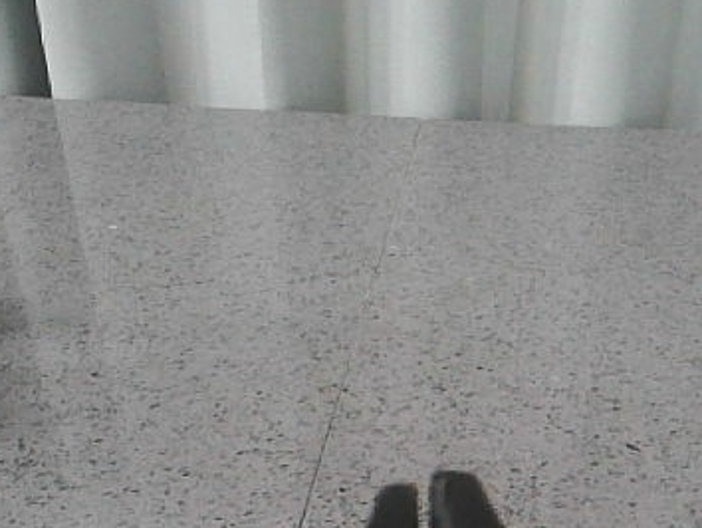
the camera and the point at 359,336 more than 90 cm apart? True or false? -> false
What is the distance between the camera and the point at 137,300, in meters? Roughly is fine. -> about 0.49 m
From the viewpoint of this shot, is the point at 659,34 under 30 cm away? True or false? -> false
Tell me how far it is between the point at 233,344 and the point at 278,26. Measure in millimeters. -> about 316 mm
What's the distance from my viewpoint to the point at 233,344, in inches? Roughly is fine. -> about 18 in
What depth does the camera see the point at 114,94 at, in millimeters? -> about 759 mm
